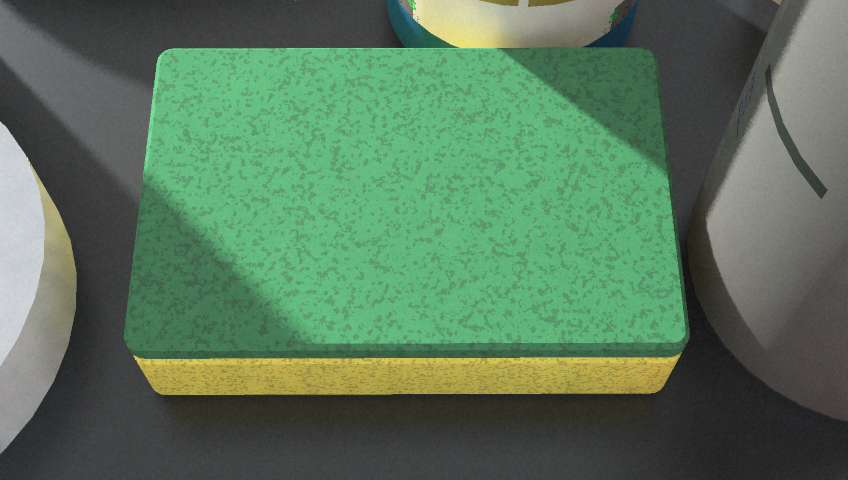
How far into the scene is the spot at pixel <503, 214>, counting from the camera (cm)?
22.9 centimetres
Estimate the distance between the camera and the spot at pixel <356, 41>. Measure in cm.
28.2 centimetres
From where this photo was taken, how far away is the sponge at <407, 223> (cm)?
22.8 centimetres
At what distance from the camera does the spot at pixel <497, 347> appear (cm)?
21.7 centimetres
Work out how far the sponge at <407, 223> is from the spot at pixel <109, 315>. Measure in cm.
7.0 centimetres
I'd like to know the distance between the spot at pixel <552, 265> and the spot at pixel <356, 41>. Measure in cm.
8.9 centimetres
